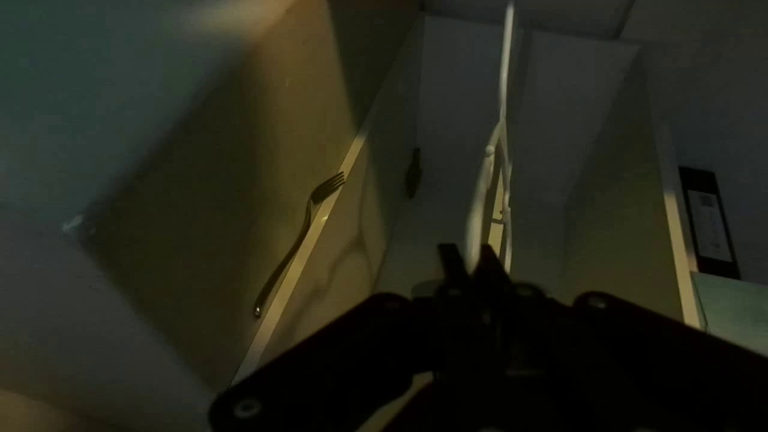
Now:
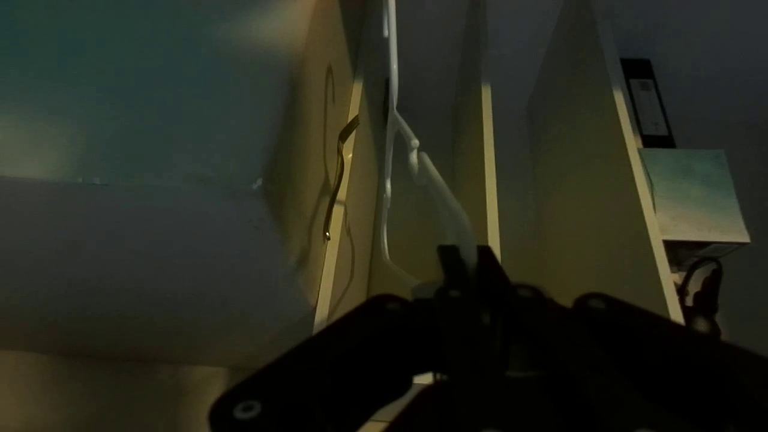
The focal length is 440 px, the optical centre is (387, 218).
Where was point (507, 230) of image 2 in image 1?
hidden
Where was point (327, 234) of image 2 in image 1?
[258, 310]
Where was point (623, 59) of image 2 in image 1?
[682, 166]
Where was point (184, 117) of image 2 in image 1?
[32, 119]
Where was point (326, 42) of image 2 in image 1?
[300, 77]
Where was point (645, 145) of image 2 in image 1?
[701, 269]
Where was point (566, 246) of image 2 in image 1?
hidden
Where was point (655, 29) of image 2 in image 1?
[723, 139]
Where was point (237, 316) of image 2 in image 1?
[133, 391]
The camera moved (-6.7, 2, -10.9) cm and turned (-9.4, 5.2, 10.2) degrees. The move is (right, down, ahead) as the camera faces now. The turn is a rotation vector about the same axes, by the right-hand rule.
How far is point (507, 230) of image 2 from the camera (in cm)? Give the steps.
Same point in image 1: hidden, so can't triangulate
Estimated depth ≈ 100.3 cm
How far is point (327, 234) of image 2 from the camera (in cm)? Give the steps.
Same point in image 1: (258, 310)
Lens distortion: small
With the camera's turn undone = (258, 310) rotated by (9.4, -5.2, -10.2) degrees = (230, 263)
Shift in x = 230 - 327 = -97 px
Pixels from centre = 230 - 387 = -157 px
Depth = (focal length · move right - pixels from centre · move ahead) / shift = (440 · (-6.7) - (-157) · (-10.9)) / (-97) = (-2948 - 1711.3) / (-97) = -4659.3 / (-97) = 48.0 cm
